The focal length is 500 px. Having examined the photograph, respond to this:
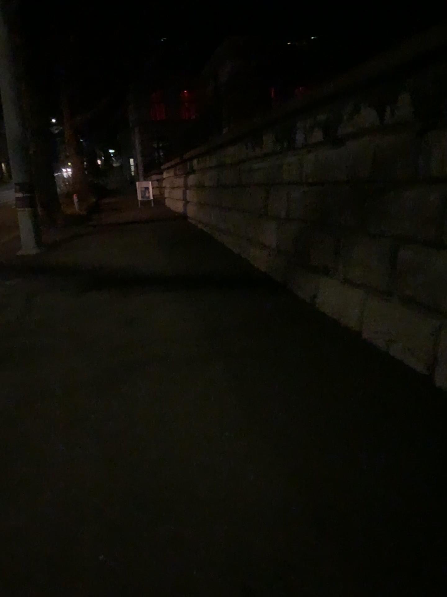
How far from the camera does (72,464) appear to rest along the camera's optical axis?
9.12 ft

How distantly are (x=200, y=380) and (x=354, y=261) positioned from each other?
1928 mm

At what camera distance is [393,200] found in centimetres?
401

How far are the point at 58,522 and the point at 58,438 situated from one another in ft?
2.74

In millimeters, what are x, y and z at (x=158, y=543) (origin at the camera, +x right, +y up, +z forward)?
(-274, -1072, 2117)

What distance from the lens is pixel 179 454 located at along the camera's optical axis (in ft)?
9.17

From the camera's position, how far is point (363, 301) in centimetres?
450

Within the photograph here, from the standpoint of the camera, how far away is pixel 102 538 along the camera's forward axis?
2.17 m

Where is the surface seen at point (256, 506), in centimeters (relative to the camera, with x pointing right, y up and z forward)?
(16, -99, 230)

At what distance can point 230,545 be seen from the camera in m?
2.07

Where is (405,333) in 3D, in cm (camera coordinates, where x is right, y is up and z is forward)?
(141, -32, 384)

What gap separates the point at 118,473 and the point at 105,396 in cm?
106

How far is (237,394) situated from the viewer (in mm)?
3520

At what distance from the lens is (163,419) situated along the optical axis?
3229mm

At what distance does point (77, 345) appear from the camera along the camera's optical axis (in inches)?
190
